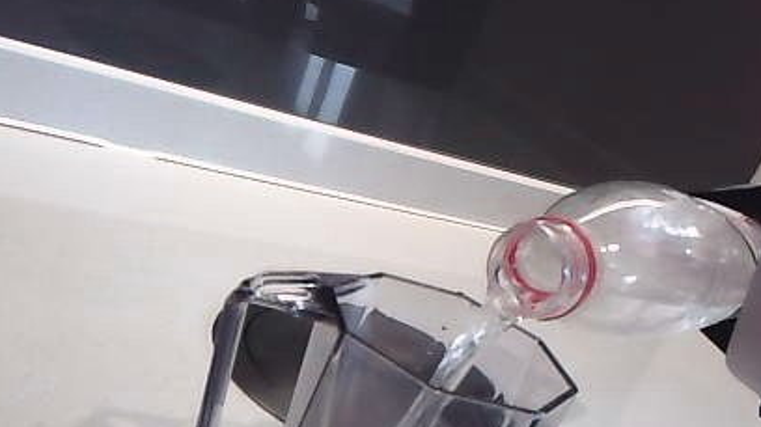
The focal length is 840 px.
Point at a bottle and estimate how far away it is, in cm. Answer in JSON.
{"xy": [627, 256], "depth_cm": 27.7}
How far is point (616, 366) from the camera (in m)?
0.604
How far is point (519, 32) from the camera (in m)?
0.762
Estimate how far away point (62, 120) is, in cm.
62.7
